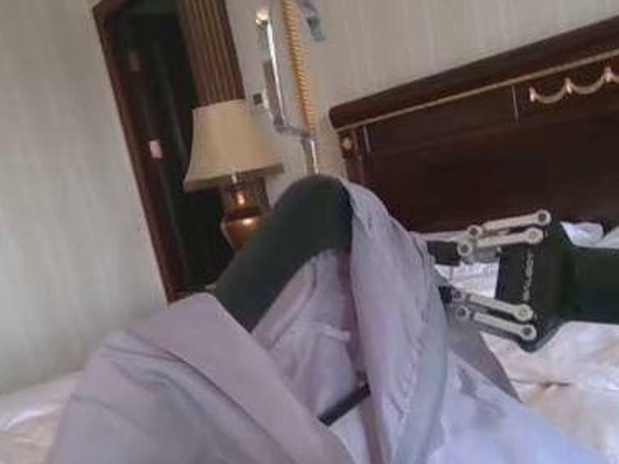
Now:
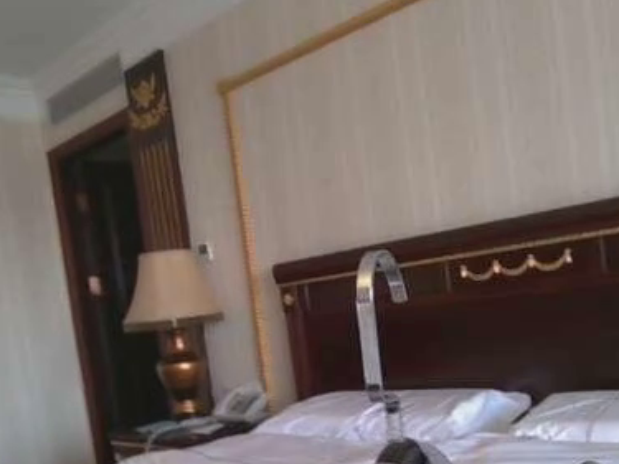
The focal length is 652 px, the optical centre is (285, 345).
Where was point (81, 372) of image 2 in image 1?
[151, 238]
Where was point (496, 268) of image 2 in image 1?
[568, 87]
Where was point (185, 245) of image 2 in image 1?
[239, 95]
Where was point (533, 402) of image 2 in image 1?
[606, 230]
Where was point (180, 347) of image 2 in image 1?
[242, 203]
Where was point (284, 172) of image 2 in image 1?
[336, 2]
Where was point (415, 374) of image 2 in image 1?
[481, 213]
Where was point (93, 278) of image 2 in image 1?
[153, 141]
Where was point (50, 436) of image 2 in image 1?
[128, 302]
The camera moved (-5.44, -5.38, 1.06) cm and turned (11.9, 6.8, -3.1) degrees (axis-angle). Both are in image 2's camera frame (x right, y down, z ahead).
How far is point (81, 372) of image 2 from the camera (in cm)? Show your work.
In image 1: (151, 238)
Lens distortion: small
With the camera's turn undone = (151, 238) rotated by (-11.9, -6.8, 3.1) degrees = (73, 364)
Shift in x = 73 − 81 = -8 px, too small to triangulate
Depth by eye ≈ 396.3 cm
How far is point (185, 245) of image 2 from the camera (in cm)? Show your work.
In image 1: (239, 95)
Lens distortion: small
With the camera's turn undone = (239, 95) rotated by (-11.9, -6.8, 3.1) degrees = (174, 235)
Shift in x = 174 − 185 = -11 px
Pixels from centre = 174 − 285 = -111 px
Depth = (focal length × move right − pixels from centre × move ahead) ÷ shift = (652 × (-5.44) − (-111) × 1.06) ÷ (-11) = (-3546.88 − (-117.66)) ÷ (-11) = -3429.22 ÷ (-11) = 311.7 cm
